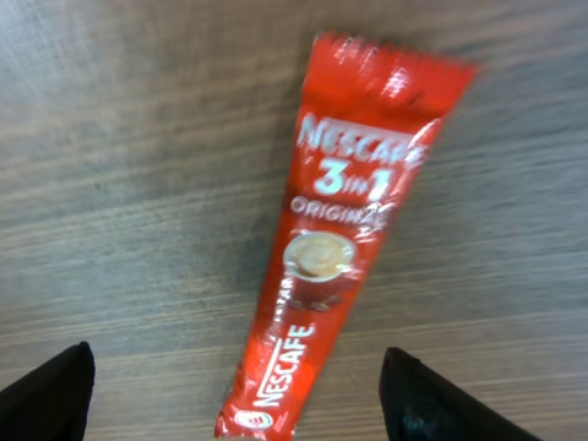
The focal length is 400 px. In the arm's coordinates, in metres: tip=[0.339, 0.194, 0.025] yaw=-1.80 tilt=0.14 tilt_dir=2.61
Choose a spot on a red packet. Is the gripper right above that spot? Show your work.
Red packet: pixel (382, 91)
Going straight down, the gripper lands at: (241, 264)
Error right in the image ≈ 0.031 m
Error up in the image ≈ 0.057 m
Image right, in the arm's axes = (cos(yaw), sin(yaw)) = (cos(-1.80), sin(-1.80)) = (-0.227, -0.974)
Image up, in the arm's axes = (-sin(yaw), cos(yaw)) = (0.974, -0.227)
Move = error right · image right + error up · image up = 0.031 · (-0.227, -0.974) + 0.057 · (0.974, -0.227) = (0.048, -0.043) m
Goal = tip + move = (0.339, 0.194) + (0.048, -0.043) = (0.387, 0.151) m
Length of the move = √(0.048² + (-0.043)²) = 0.064 m
Lined up (within 0.02 m)? 0.064 ≥ 0.02, so no
